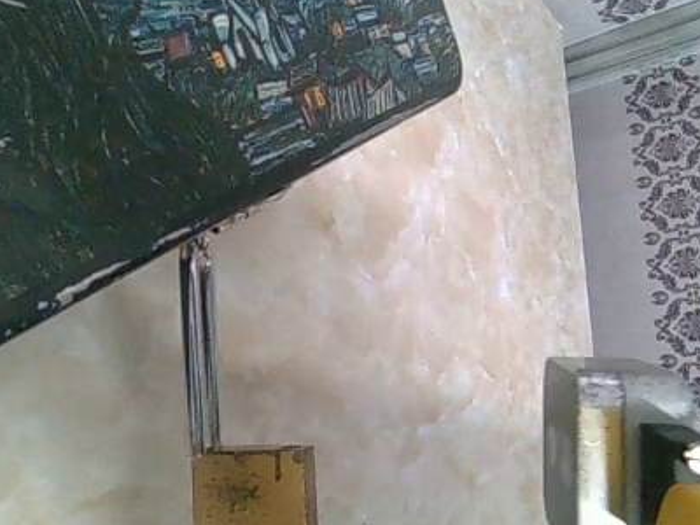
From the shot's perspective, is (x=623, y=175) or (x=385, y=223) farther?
(x=623, y=175)

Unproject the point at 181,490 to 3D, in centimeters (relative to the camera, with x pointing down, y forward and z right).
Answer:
(7.1, 21.1, -5.3)

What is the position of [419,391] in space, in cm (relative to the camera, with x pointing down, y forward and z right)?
(6.4, 34.5, 3.4)

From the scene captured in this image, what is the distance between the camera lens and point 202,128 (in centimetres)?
12.5

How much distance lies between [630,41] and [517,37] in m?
0.209

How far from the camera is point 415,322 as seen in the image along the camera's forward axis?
0.354 m

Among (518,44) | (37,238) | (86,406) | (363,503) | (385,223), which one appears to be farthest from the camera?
(518,44)

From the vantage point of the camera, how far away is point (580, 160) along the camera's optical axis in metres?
0.747

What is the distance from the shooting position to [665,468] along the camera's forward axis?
132 millimetres

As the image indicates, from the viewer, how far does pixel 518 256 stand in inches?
19.44

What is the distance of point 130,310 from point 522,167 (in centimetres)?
39.3

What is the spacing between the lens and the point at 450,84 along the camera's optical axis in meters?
0.221

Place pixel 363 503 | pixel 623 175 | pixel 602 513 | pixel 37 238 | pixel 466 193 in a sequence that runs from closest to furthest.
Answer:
pixel 37 238 → pixel 602 513 → pixel 363 503 → pixel 466 193 → pixel 623 175

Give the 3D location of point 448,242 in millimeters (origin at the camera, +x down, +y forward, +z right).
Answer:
(-12, 403, 57)

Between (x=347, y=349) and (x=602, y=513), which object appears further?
(x=347, y=349)

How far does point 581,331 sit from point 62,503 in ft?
1.601

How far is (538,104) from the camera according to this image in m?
0.601

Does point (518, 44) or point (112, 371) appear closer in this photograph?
point (112, 371)

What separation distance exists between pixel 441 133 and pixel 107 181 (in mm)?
337

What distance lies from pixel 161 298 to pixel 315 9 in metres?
0.105

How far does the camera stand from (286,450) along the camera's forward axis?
0.515 ft

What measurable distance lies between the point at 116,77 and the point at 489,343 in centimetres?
34.8

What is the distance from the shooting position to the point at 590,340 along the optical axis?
600 millimetres
